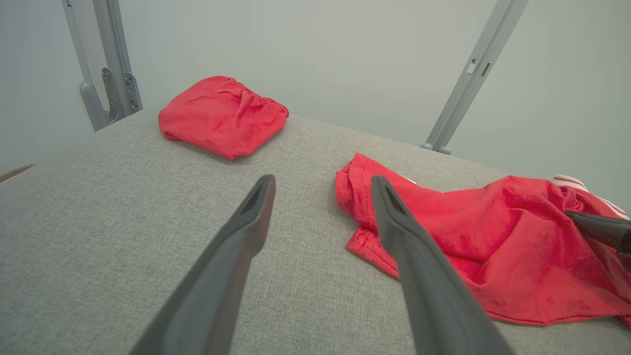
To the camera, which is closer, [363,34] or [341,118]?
[363,34]

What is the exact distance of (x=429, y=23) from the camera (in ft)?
1.800

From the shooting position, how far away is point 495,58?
57.8cm

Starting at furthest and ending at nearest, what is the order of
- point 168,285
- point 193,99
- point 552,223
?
point 193,99 > point 552,223 > point 168,285

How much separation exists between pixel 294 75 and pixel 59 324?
62.4 cm

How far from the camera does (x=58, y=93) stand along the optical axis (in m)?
0.503

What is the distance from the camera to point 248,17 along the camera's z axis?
57.4 cm

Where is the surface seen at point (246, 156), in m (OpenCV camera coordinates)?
(-0.082, -0.016, 0.289)

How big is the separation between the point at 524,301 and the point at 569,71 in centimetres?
69.3

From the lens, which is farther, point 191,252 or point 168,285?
point 191,252

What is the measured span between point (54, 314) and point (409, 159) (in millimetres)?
402

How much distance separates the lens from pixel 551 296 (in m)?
0.204

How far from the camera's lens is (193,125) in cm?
28.3

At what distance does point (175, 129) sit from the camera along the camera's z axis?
283 mm

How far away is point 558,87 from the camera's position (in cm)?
59.0

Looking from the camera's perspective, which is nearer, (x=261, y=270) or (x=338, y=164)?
(x=261, y=270)

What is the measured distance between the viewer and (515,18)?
0.527 meters

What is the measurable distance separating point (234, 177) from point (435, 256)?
223mm

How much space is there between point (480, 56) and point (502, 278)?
58.7 cm

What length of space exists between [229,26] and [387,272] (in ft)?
2.127

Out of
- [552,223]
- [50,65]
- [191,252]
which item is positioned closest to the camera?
[191,252]

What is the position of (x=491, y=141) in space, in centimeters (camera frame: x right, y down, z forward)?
(51.5, -8.3, 69.0)

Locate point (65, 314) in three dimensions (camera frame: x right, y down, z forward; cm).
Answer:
(-15.5, 9.0, 13.8)
